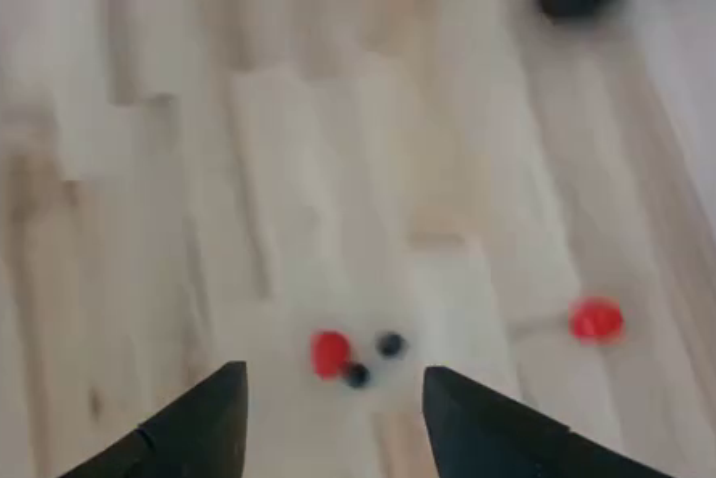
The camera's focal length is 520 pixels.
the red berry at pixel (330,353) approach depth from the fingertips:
175 millimeters
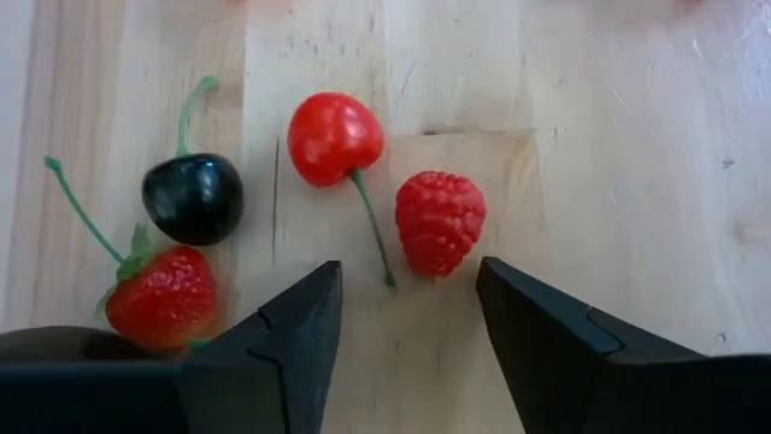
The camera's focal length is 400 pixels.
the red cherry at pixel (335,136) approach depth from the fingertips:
7 millimeters
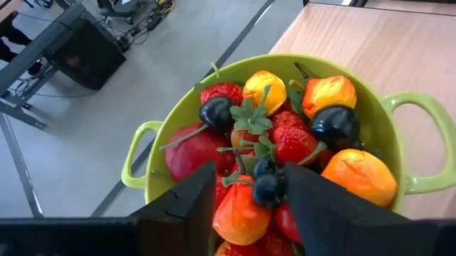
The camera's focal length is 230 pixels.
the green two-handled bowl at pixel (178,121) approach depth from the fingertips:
72 millimeters
